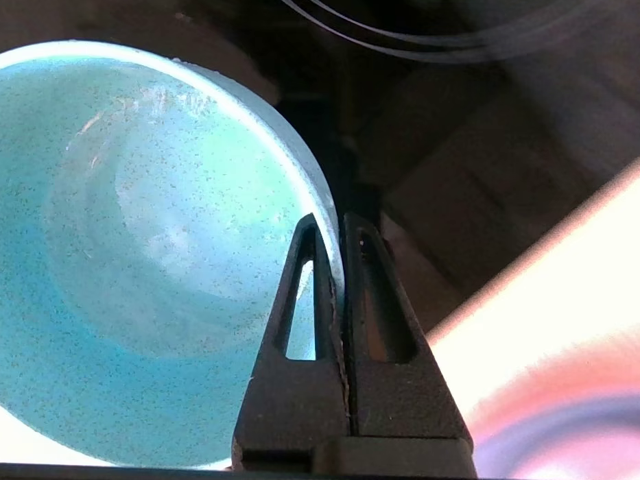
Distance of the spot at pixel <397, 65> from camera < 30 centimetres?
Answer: Yes.
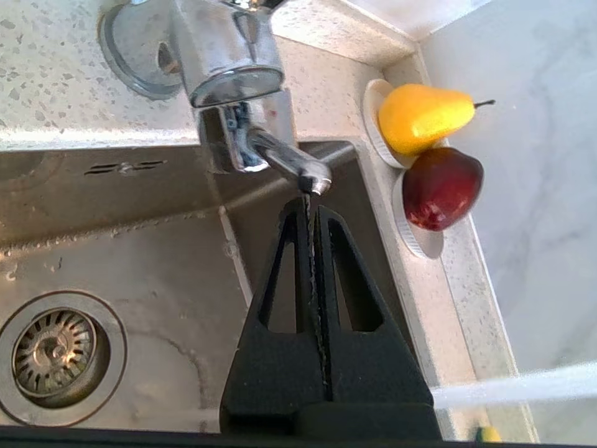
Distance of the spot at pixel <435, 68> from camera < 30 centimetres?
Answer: No.
